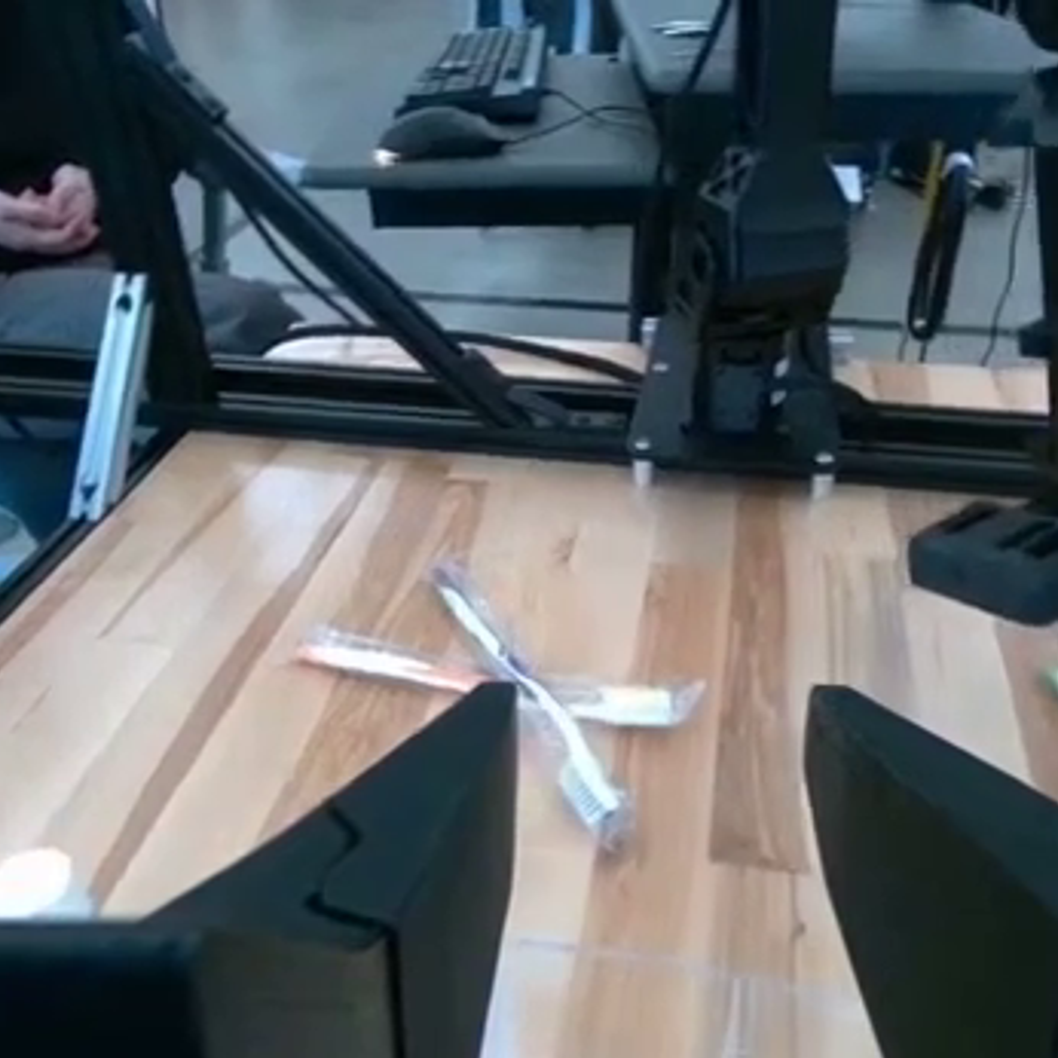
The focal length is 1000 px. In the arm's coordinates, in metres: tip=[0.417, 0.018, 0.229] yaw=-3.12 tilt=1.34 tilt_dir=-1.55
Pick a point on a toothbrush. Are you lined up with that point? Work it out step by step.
Toothbrush: at (591, 793)
Spot straight below the gripper: below the picture
Gap right in the picture ≈ -0.003 m
Gap up in the picture ≈ 0.196 m
Picture right, in the arm's axes = (cos(yaw), sin(yaw)) = (cos(-3.12), sin(-3.12)) = (-1.000, -0.022)
Picture up, in the arm's axes = (-sin(yaw), cos(yaw)) = (0.022, -1.000)
Move = gap right × picture right + gap up × picture up = -0.003 × (-1.000, -0.022) + 0.196 × (0.022, -1.000) = (0.007, -0.196) m
New position = tip + move = (0.417, 0.018) + (0.007, -0.196) = (0.424, -0.178) m
Distance to move = √(0.007² + (-0.196)²) = 0.196 m
Lined up (within 0.02 m)? 0.196 ≥ 0.02, so no
